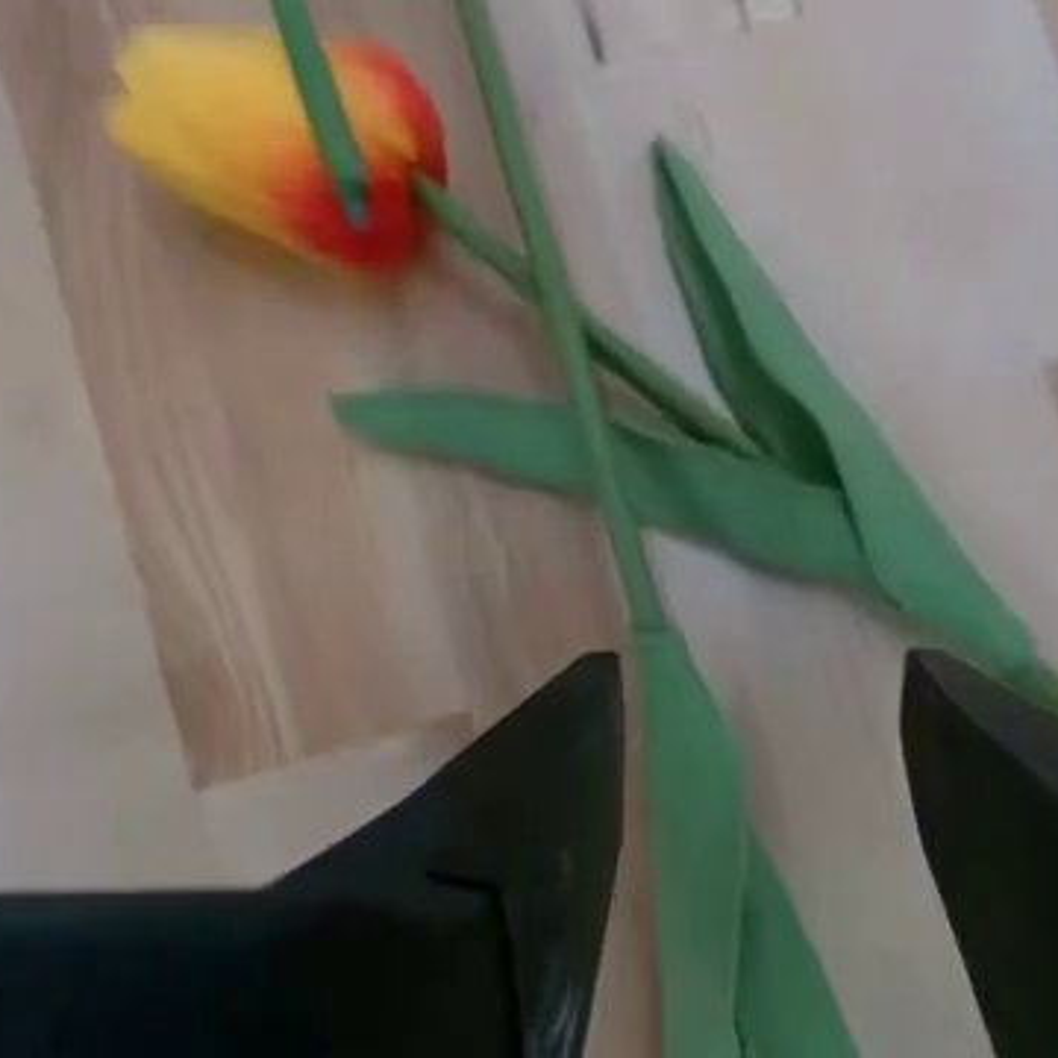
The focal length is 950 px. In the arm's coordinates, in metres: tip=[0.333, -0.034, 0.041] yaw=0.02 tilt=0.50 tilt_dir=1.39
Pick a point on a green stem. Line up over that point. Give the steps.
Green stem: at (689, 771)
Going straight down, the gripper lands at: (710, 683)
Offset right in the picture ≈ -0.003 m
Offset up in the picture ≈ -0.014 m
Picture right, in the arm's axes = (cos(yaw), sin(yaw)) = (cos(0.02), sin(0.02)) = (1.000, 0.020)
Picture up, in the arm's axes = (-sin(yaw), cos(yaw)) = (-0.020, 1.000)
Move = offset right × picture right + offset up × picture up = -0.003 × (1.000, 0.020) + (-0.014) × (-0.020, 1.000) = (-0.003, -0.014) m
Goal = tip + move = (0.333, -0.034) + (-0.003, -0.014) = (0.330, -0.048) m
Length of the move = √((-0.003)² + (-0.014)²) = 0.014 m
Lined up before moving (within 0.02 m)? 0.014 < 0.02, so yes
